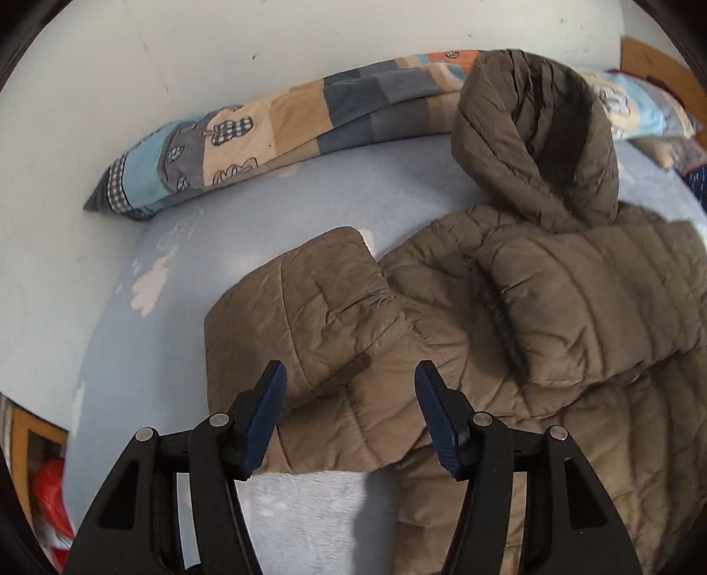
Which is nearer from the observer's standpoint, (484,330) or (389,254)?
(484,330)

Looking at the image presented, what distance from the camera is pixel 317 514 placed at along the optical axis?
167 millimetres

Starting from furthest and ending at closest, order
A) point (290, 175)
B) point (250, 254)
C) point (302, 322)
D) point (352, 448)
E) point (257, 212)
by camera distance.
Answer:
point (290, 175)
point (257, 212)
point (250, 254)
point (302, 322)
point (352, 448)

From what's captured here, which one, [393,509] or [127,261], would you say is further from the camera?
[127,261]

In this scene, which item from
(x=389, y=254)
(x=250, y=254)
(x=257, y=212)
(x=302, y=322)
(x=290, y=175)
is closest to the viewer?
(x=302, y=322)

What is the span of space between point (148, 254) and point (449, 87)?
725mm

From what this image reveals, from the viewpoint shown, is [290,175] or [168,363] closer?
[168,363]

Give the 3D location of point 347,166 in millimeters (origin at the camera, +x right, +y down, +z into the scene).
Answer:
(-9, -232, 453)

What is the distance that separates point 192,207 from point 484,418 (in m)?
0.672

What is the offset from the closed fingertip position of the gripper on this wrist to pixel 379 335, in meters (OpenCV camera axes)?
(0.017, -0.011, 0.032)

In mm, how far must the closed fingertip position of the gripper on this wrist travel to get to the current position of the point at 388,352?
42

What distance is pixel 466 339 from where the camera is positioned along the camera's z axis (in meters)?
0.194

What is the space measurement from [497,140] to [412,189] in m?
0.154

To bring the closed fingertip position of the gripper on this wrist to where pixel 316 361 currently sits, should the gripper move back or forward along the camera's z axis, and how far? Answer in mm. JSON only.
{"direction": "forward", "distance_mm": 38}

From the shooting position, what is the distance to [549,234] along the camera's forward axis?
0.704 feet

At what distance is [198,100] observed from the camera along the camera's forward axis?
2.279 feet

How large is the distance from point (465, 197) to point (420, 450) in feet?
1.054

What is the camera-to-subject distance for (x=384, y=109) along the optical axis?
419 millimetres

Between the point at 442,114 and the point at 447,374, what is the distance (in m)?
0.473

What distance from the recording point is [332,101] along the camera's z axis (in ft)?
1.395

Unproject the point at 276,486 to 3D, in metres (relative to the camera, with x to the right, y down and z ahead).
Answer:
(-0.066, 0.166, 0.188)

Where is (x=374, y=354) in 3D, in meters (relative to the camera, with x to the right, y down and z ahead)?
(0.014, 0.036, 0.164)

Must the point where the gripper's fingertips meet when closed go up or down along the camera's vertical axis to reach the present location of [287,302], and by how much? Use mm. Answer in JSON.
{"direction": "up", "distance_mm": 29}

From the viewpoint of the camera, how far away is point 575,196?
244 mm

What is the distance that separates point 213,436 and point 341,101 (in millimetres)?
545

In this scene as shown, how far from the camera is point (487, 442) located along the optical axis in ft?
0.201

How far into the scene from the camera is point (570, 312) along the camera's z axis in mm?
146
